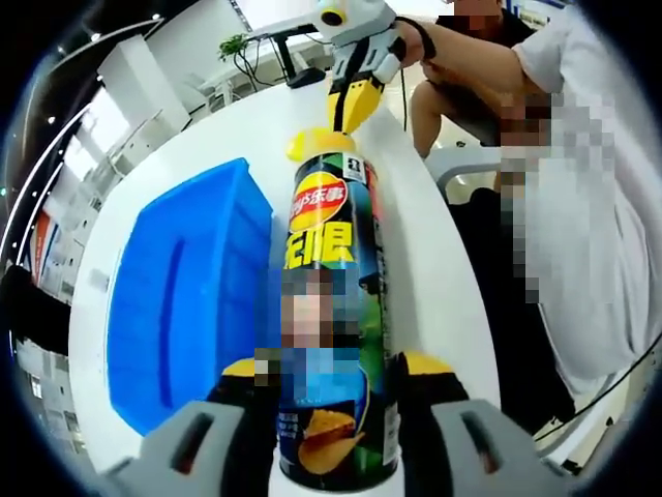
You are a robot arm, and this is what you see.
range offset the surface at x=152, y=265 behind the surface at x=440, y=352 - 5.1 cm
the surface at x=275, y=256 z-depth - 19.3 cm
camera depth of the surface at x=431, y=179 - 20.1 cm
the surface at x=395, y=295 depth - 15.8 cm
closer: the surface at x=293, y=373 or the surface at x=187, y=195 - the surface at x=293, y=373
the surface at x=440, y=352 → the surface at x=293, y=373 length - 10.7 cm
